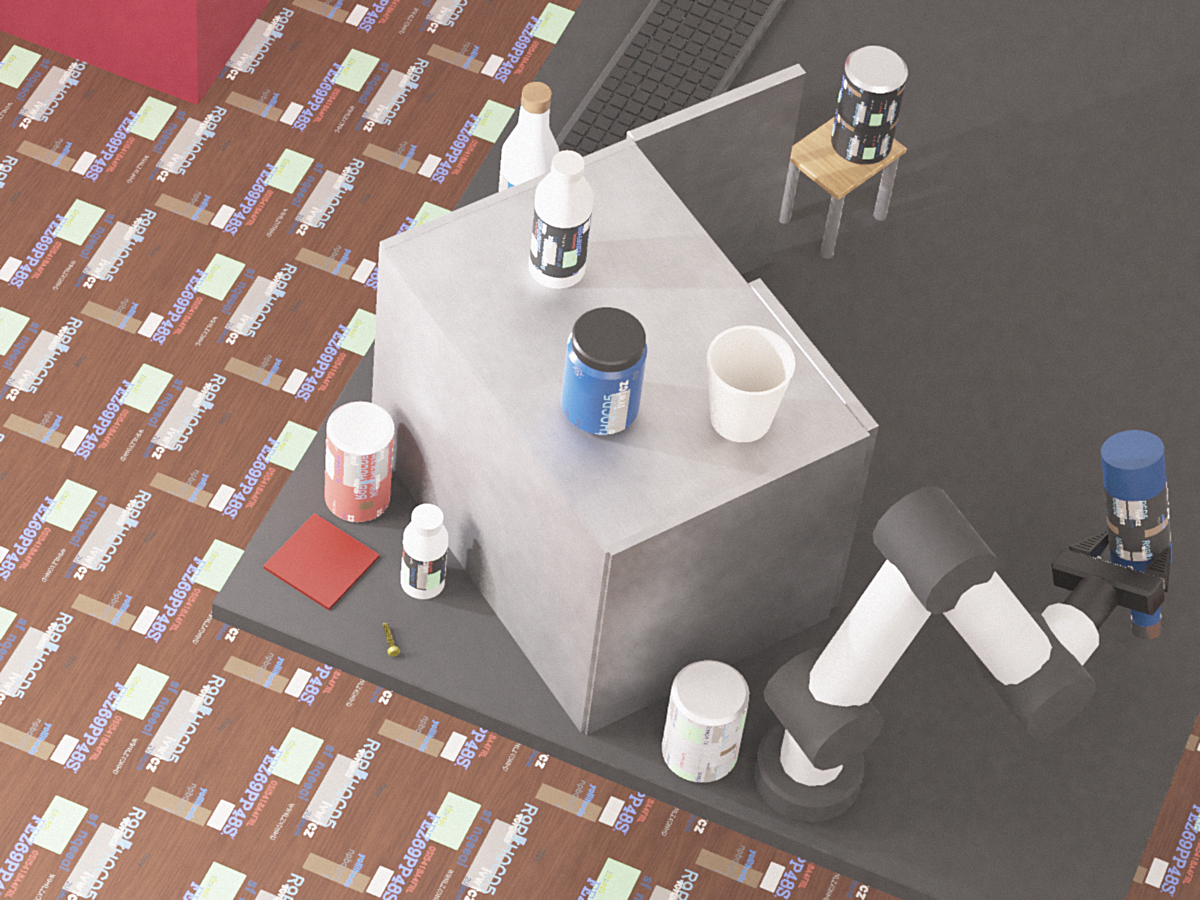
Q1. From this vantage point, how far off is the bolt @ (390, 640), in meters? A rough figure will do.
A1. 3.6 meters.

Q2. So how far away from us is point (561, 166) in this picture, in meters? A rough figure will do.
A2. 3.4 meters.

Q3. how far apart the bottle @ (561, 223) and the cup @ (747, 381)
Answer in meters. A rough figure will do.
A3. 0.2 meters.

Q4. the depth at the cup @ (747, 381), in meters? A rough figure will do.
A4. 3.5 meters.

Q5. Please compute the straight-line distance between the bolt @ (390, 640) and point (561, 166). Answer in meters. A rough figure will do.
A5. 0.5 meters.

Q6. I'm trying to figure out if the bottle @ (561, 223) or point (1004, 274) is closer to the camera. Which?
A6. The bottle @ (561, 223).

